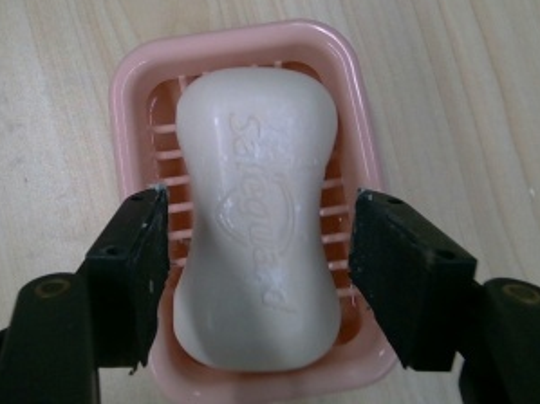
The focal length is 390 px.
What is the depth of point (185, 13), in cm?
16.3
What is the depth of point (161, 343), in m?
0.121
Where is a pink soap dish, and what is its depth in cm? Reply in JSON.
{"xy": [297, 45], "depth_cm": 13.0}
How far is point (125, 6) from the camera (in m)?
0.164
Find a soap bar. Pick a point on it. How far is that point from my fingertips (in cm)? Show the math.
Where the fingertips would meet: pixel (252, 217), depth ≈ 11.2 cm
Soap bar: pixel (257, 314), depth ≈ 10.3 cm
Forward = object depth − fingertip depth = 10.3 − 11.2 = -0.9 cm
Right of the fingertips ≈ 0.1 cm
Down from the fingertips ≈ 2.5 cm
Distance = √(forward² + right² + down²) = √((-0.9)² + 0.1² + 2.5²) = 2.7 cm
